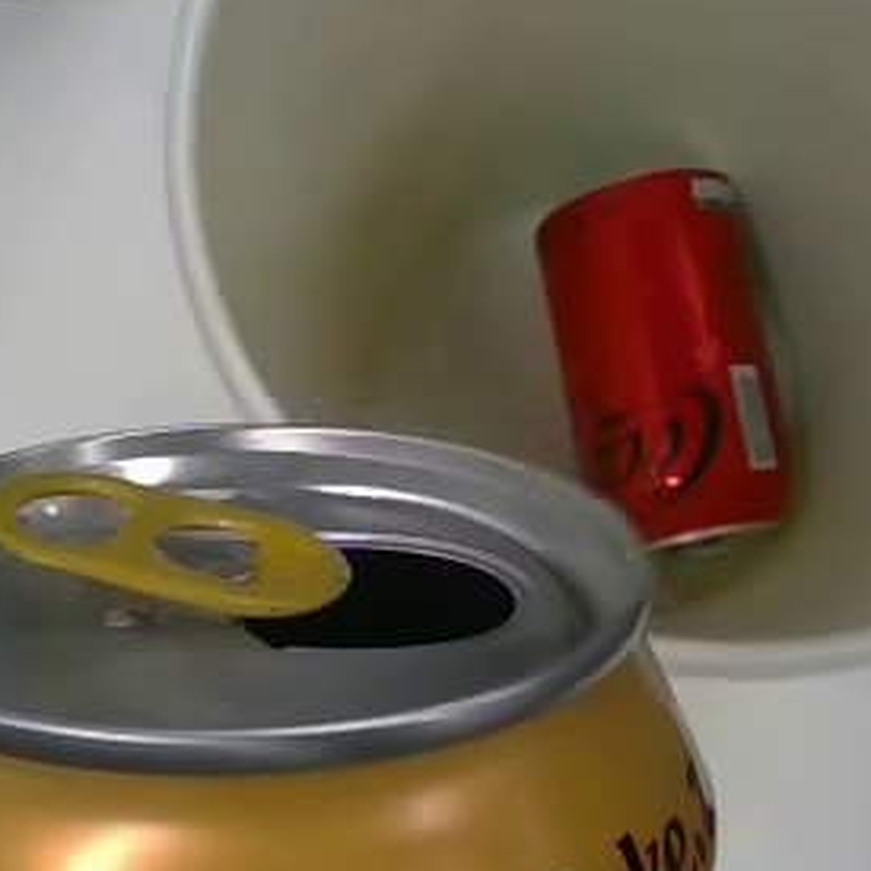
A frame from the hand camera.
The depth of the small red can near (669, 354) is 39.3 centimeters.
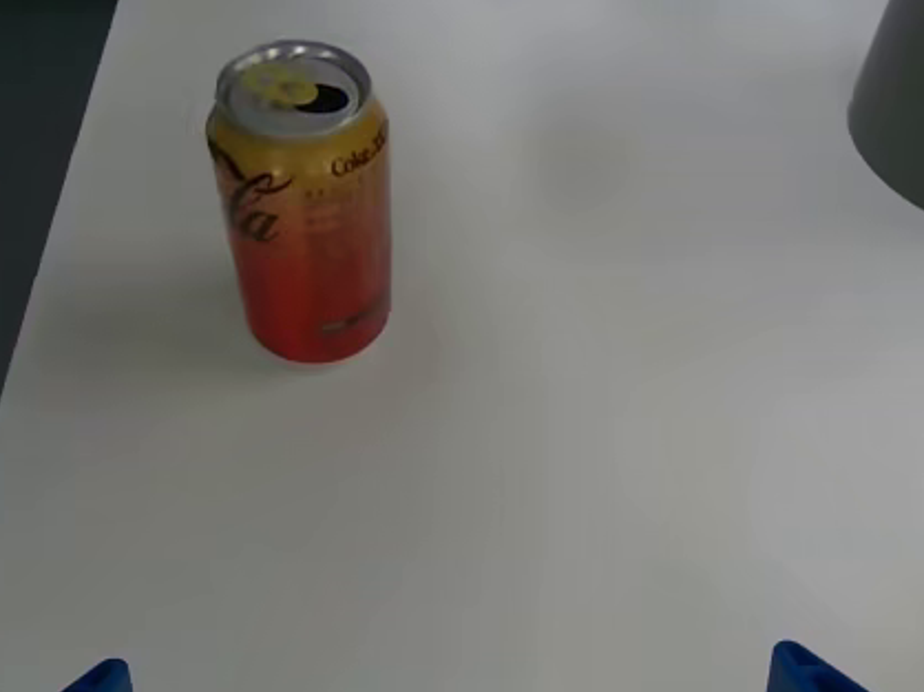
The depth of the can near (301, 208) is 30.6 centimeters.
